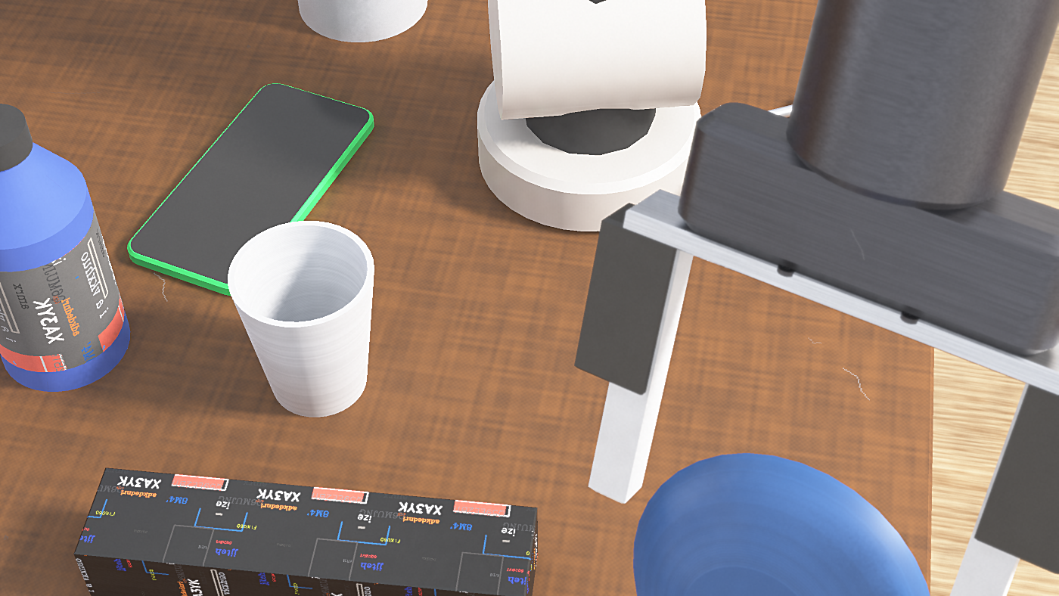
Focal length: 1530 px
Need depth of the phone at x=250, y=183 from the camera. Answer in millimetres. About 826 millimetres
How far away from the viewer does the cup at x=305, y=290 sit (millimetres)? About 732 millimetres
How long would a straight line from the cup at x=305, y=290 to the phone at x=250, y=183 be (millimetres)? About 118 millimetres
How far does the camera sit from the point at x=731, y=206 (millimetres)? About 397 millimetres
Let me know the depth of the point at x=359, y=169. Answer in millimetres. About 845 millimetres
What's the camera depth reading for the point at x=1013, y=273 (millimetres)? About 365 millimetres
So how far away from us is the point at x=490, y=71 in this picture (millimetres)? About 901 millimetres
